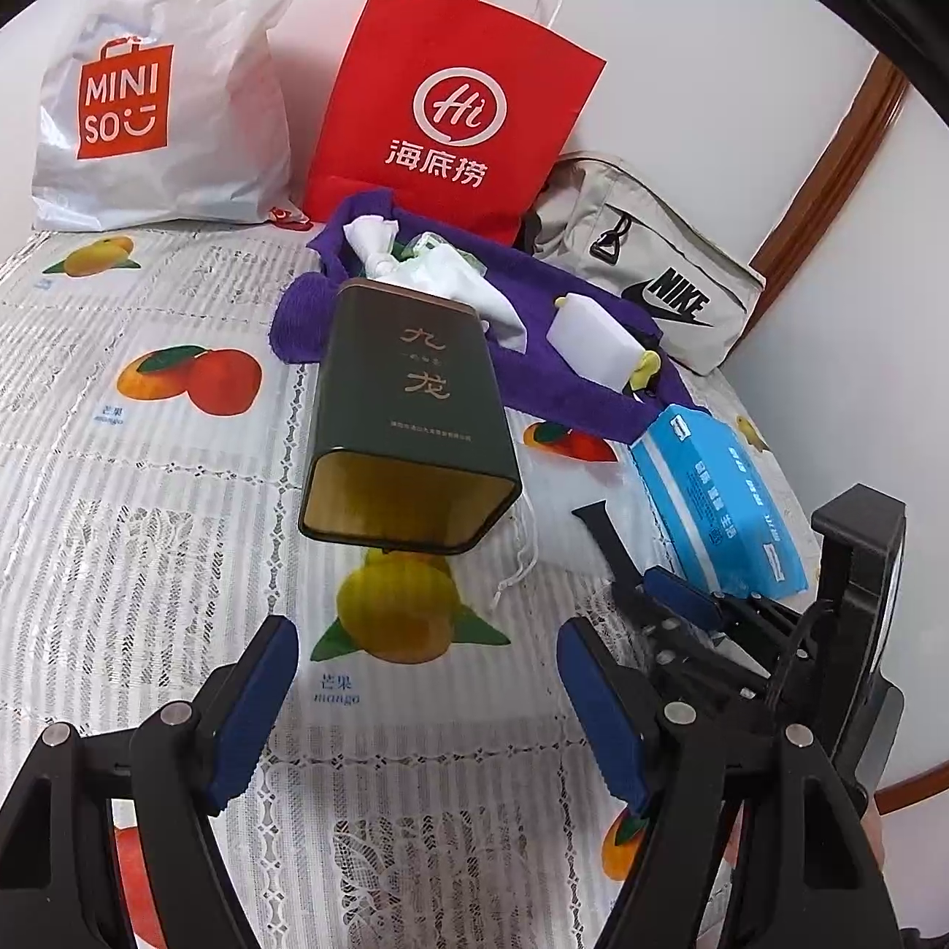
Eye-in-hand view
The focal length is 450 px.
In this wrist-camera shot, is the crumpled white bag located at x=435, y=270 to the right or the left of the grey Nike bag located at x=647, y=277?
Left.
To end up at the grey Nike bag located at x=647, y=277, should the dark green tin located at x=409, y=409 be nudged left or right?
Right.
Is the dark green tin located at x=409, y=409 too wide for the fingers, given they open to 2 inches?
Yes.
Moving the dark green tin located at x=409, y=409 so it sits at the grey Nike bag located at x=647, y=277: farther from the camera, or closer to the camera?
Farther.
